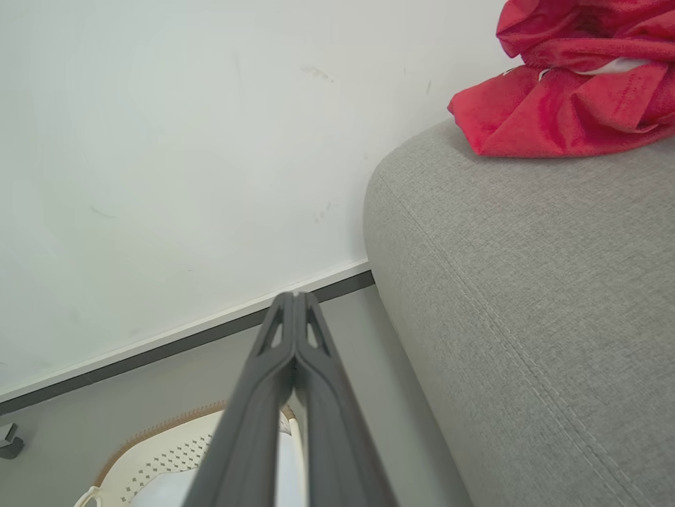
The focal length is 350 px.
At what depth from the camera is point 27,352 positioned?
0.68 metres

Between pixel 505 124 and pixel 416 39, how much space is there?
0.30 m

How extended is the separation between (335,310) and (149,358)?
0.46m

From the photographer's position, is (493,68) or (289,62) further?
(493,68)

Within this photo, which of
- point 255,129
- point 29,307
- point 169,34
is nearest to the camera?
point 169,34

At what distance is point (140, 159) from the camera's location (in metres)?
0.53

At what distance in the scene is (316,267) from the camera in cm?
71.2

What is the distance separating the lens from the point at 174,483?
45.9 cm

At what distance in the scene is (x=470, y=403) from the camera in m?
0.24

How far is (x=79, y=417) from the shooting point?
0.68 metres

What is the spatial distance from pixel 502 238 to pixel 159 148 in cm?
50.6

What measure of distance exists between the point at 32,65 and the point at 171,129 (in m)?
0.20

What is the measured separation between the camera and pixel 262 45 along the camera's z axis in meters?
0.49

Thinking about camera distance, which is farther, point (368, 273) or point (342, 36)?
point (368, 273)

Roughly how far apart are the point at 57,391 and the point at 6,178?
1.836 feet

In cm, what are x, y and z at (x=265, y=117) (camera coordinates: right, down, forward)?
(-11.5, -21.2, 53.9)

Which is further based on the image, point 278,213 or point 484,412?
point 278,213

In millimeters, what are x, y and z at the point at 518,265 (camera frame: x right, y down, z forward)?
(121, 8, 243)

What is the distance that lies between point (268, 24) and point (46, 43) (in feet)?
0.99

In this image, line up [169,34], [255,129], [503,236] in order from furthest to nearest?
[255,129] → [169,34] → [503,236]

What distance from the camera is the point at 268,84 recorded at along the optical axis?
1.693 feet

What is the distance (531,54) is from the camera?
0.30m

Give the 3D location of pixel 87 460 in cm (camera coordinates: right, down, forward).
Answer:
(-50.2, 41.6, 58.8)
